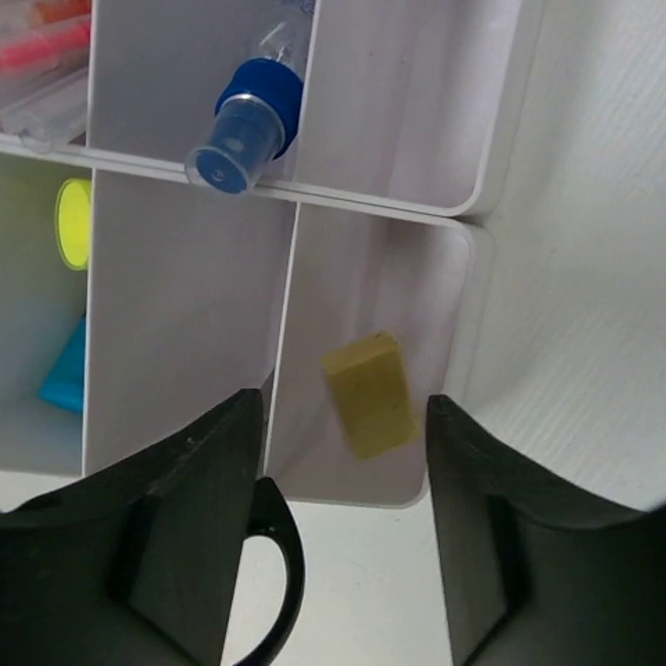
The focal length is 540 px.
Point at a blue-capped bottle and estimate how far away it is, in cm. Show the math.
Pixel: (258, 107)
Endpoints: (232, 79), (299, 115)
Apparent size = √((299 - 232)² + (115 - 79)²) = 76 px
Actual size ≈ 2.0 cm
Depth = focal length × actual size / apparent size = 540 × 2.0 / 76 = 14.2 cm
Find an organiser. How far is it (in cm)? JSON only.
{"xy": [415, 82], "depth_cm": 21.4}
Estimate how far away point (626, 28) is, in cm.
19.1
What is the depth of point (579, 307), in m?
0.215
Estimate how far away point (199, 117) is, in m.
0.168
